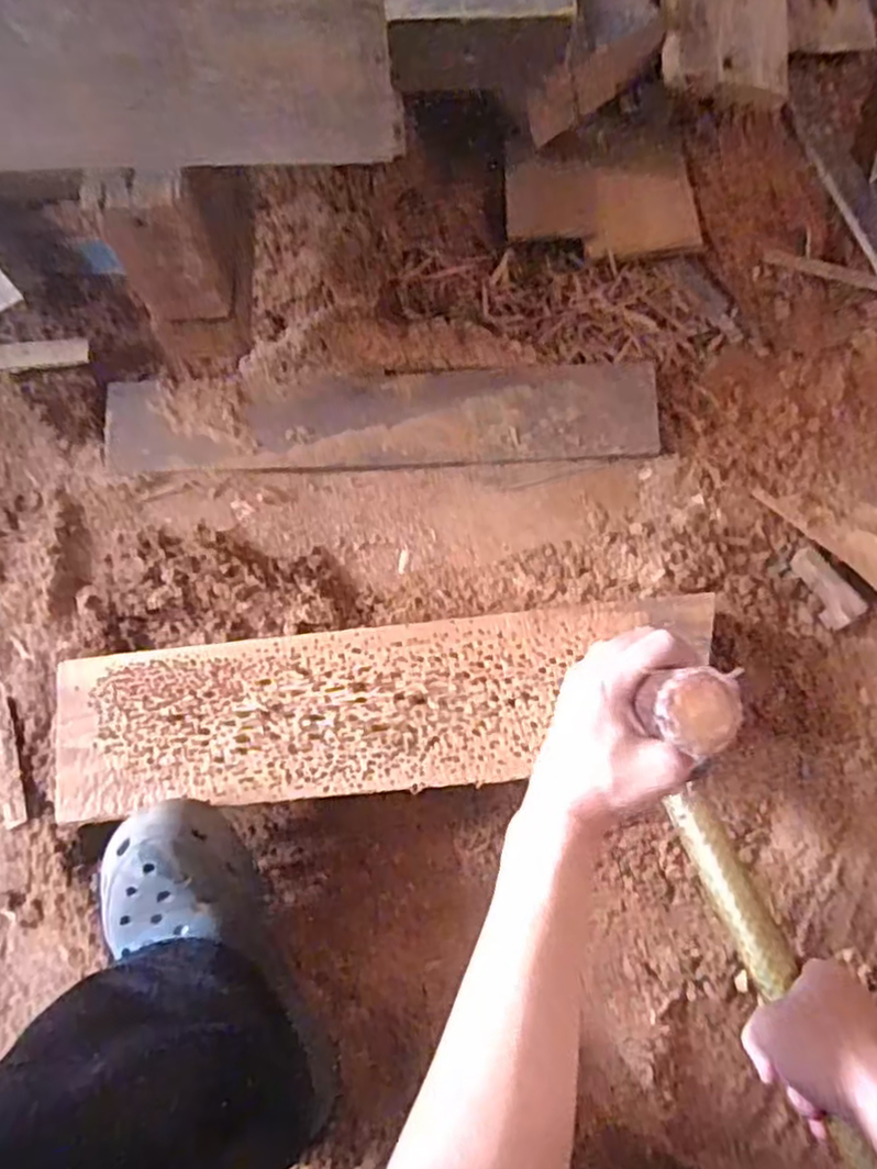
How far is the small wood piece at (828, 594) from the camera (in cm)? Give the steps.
Edge pixels: (792, 556), (856, 621)
True size ≈ 7.7 cm
Size in pixels = √((856 - 792)² + (621 - 556)²) = 91 px
Focal length ≈ 780 px
Depth = focal length × true size / size in pixels = 780 × 7.7 / 91 = 66.0 cm
